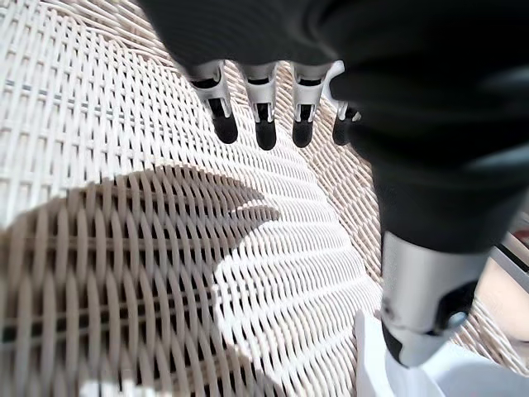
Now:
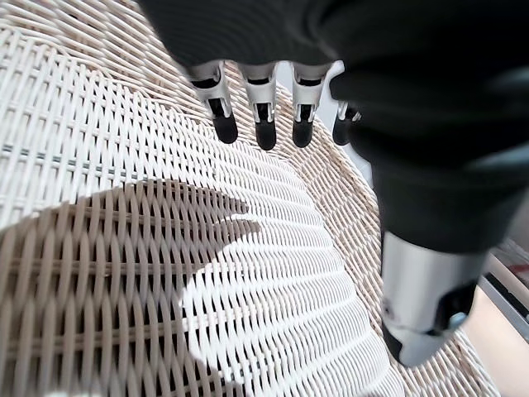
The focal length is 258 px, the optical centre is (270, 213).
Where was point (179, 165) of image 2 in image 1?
[187, 143]
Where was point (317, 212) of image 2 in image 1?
[320, 188]
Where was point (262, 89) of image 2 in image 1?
on the gripper
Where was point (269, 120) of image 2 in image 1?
on the gripper
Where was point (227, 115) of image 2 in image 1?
on the gripper
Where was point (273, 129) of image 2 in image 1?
on the gripper
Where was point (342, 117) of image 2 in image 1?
on the gripper
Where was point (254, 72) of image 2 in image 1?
on the gripper
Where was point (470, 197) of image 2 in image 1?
on the gripper
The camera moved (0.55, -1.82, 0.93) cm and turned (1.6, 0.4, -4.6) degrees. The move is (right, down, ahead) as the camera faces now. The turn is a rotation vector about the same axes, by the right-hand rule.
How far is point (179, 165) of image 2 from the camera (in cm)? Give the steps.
In image 1: (187, 143)
Lens distortion: small
Corrected for the turn = (187, 143) rotated by (-1.6, -0.4, 4.6) degrees = (191, 144)
Disparity in y = 144 − 165 = -21 px
Pixels from centre = 144 − 213 = -69 px
Depth = (focal length × move down − pixels from centre × move ahead) ÷ disparity = (258 × (-1.82) − (-69) × 0.93) ÷ (-21) = (-469.56 − (-64.17)) ÷ (-21) = -405.39 ÷ (-21) = 19.3 cm
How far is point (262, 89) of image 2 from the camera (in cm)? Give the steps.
In image 1: it moves with the camera, so can't triangulate
Depth ≈ 12.0 cm
